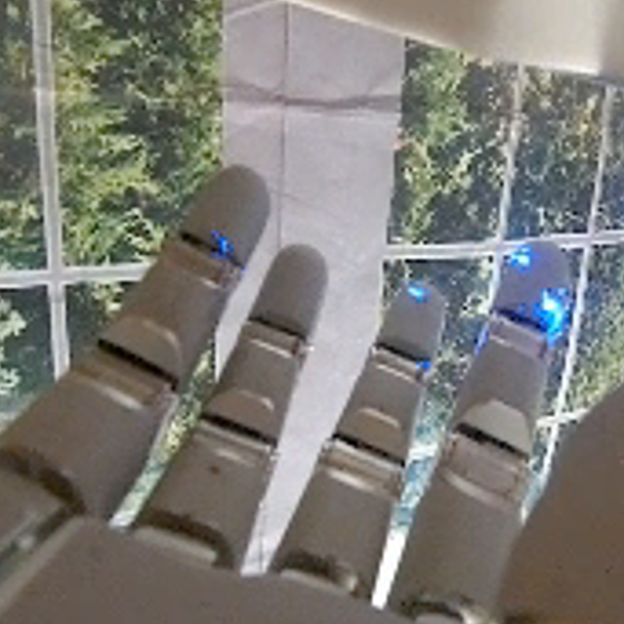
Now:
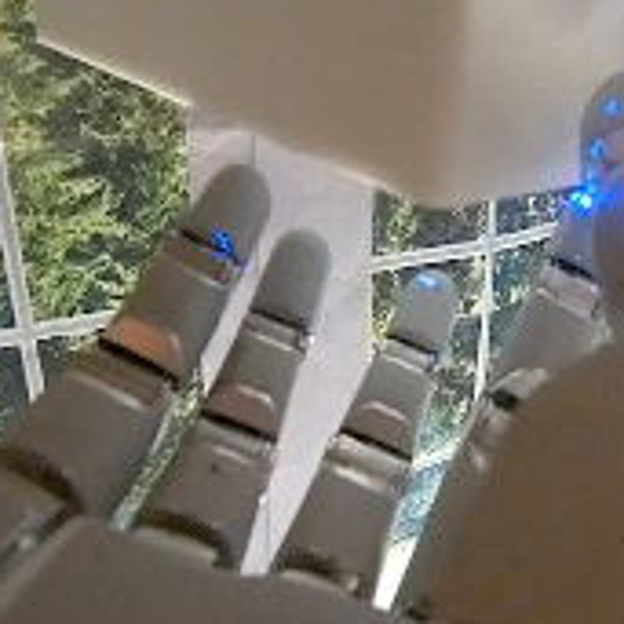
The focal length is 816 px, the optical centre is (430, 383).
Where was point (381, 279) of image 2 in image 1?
[391, 269]
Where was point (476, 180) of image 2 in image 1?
[508, 36]
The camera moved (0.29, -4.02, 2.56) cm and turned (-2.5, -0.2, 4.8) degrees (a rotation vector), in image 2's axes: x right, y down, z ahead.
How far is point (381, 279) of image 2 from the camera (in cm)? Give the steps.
Same point in image 1: (391, 269)
Lens distortion: small, but non-square pixels can throw off triangulation
Estimated depth ≈ 68.3 cm
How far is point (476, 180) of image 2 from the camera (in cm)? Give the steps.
Same point in image 1: (508, 36)
Lens distortion: small, but non-square pixels can throw off triangulation
Estimated depth ≈ 12.9 cm
